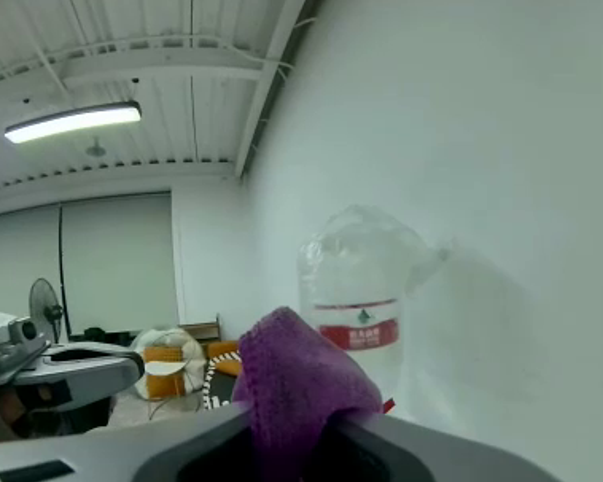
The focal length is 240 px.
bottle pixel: [360, 307]
